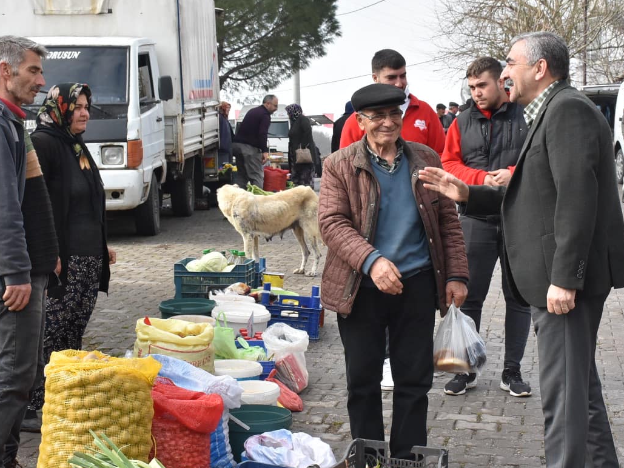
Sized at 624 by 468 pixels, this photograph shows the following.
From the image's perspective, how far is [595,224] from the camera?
4.22 meters

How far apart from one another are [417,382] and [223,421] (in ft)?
3.33

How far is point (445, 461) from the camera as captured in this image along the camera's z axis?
4268 millimetres

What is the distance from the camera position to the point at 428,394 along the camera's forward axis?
6680 millimetres

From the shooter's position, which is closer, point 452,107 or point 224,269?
point 224,269

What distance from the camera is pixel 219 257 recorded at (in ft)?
29.2

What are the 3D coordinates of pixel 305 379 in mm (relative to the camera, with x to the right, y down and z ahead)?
(-46, 1035, 6984)

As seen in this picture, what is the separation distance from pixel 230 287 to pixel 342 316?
351 centimetres

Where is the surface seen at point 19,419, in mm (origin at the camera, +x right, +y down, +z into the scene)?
(-1394, 887, 4761)

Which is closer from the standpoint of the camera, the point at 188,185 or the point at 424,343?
the point at 424,343

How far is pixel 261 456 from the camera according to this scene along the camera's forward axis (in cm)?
487

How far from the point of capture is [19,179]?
4.79 metres

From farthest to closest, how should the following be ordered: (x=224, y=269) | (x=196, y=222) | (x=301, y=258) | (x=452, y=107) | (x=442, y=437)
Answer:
(x=452, y=107), (x=196, y=222), (x=301, y=258), (x=224, y=269), (x=442, y=437)

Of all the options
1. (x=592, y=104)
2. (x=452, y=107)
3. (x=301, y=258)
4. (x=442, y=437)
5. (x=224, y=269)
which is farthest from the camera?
(x=452, y=107)

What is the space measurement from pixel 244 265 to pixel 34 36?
7.19 metres

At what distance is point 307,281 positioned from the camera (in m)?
11.6

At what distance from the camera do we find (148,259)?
13.1m

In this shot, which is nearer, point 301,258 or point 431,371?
point 431,371

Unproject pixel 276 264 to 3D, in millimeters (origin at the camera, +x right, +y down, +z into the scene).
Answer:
(-471, 405, 12962)

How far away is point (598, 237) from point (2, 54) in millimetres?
2947

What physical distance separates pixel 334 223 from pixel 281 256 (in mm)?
9090

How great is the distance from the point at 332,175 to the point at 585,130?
128cm

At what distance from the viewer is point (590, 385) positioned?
4.52 m
